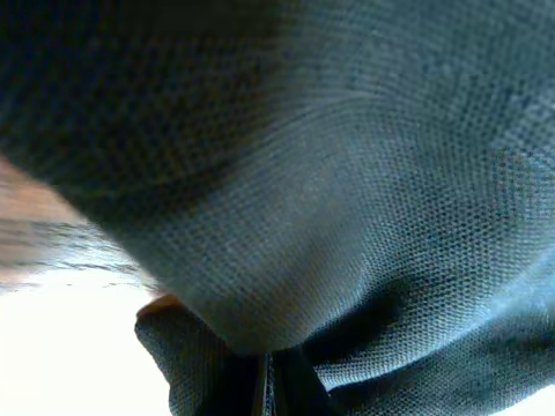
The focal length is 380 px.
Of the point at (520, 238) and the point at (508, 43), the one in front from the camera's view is the point at (508, 43).
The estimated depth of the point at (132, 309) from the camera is 7.9 centimeters.
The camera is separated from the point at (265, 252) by 6.9 centimeters.
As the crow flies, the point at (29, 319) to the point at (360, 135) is 7.3 centimeters.
